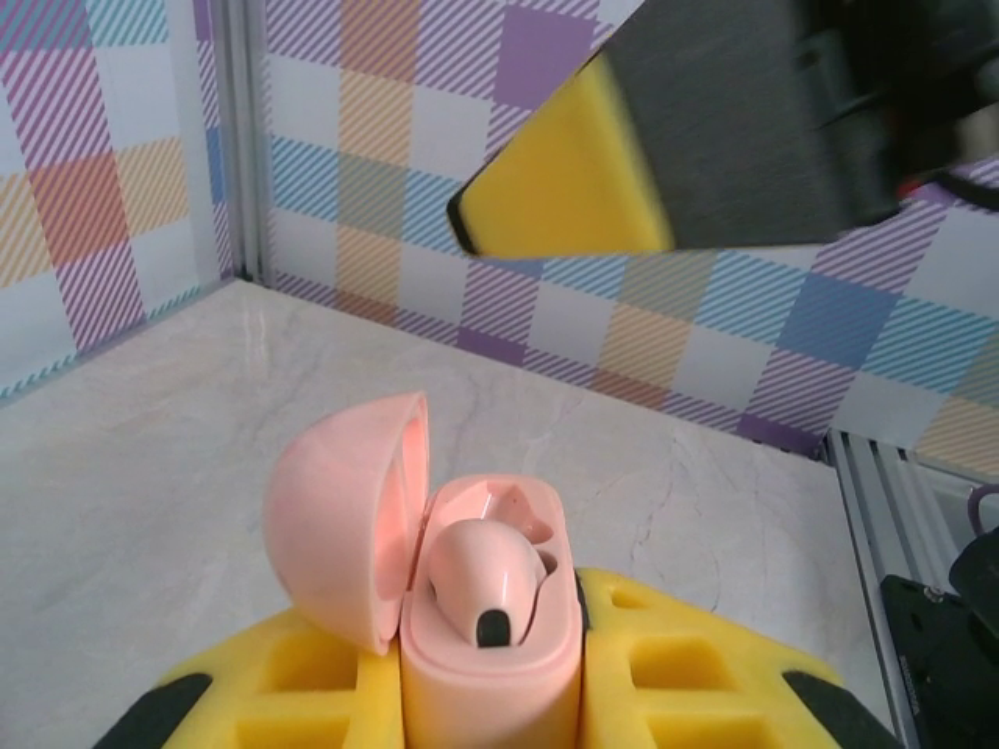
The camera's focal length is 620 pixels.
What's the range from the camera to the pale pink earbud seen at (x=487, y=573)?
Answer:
About 65 millimeters.
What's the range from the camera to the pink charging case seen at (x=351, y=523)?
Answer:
About 59 millimeters.
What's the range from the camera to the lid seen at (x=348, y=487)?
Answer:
About 63 millimeters.
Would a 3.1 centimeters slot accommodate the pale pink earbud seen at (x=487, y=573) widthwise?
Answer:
Yes
